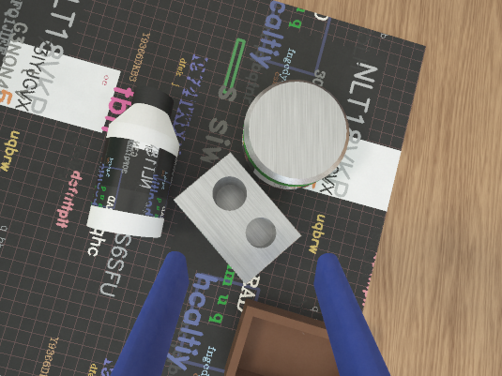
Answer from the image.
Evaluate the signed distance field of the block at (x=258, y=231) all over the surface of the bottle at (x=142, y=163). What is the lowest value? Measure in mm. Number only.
10
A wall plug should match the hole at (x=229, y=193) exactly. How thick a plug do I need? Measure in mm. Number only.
24
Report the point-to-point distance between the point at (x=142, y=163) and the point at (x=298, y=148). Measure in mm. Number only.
116
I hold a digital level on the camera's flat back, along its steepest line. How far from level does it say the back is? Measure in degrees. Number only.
9
